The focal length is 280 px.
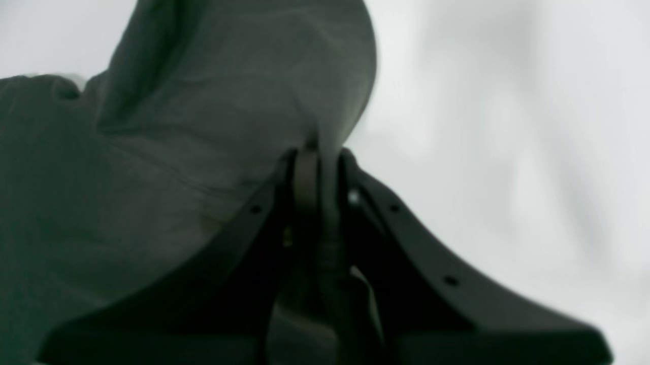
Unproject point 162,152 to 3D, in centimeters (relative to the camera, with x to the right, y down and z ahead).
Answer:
(-8.5, -1.6, 14.6)

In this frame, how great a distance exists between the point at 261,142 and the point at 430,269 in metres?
0.107

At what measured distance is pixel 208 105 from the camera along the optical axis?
0.148m

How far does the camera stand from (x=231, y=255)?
0.221ft

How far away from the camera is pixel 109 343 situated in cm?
4.0

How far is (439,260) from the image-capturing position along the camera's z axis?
0.208 ft

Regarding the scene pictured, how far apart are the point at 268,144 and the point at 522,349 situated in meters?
0.125

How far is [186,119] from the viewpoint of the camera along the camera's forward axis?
0.148 m

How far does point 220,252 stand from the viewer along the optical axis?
69 millimetres

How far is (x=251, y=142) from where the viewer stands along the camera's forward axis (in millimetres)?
143

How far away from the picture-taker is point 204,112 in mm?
148

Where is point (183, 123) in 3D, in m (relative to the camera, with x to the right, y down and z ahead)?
(-0.076, -0.032, 0.148)

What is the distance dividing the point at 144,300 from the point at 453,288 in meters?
0.060

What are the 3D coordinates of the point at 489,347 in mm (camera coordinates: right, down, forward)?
(23, 23, 39)

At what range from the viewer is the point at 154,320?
48mm
